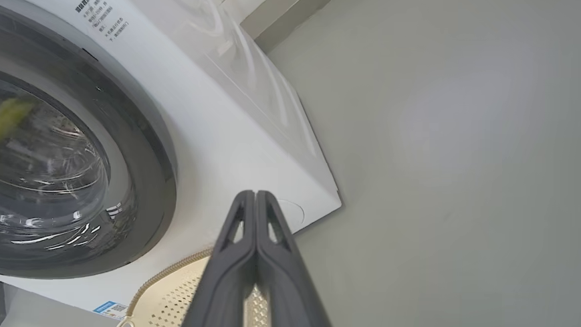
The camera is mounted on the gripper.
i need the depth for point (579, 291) ~357 mm
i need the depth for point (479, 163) ~492 mm
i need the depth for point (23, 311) ~1163 mm
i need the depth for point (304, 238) ~597 mm
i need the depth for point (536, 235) ~406 mm
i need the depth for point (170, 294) ~598 mm
